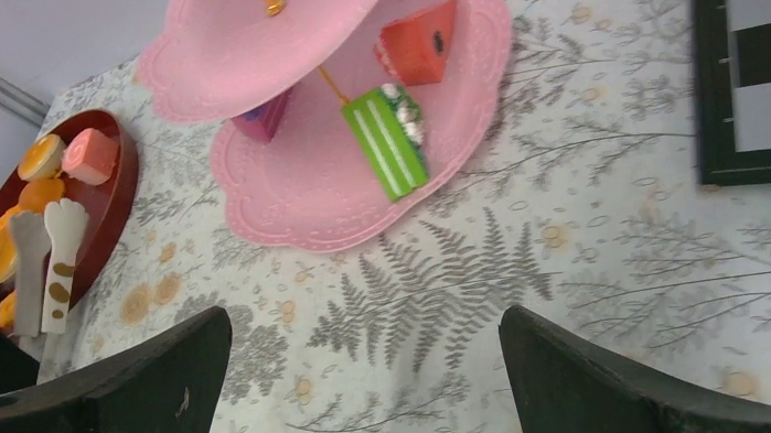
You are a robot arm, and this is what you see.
<question>Kindly provide the distance between the pink pastry seen at <88, 162> and the green cake slice seen at <371, 112>. Measure in m. Roughly is fine.</question>
<answer>0.37 m</answer>
<question>Is the green cake slice small enough across to fit a 0.06 m opening? Write 1 for yes and 0 for no.</question>
<answer>1</answer>
<question>From the image, estimate how long the green cake slice really is. Measure in m. Roughly is fine.</question>
<answer>0.07 m</answer>
<question>Need the closer of the green cake slice and the round orange pastry seen at <40, 165> to the camera.</question>
<answer>The green cake slice</answer>
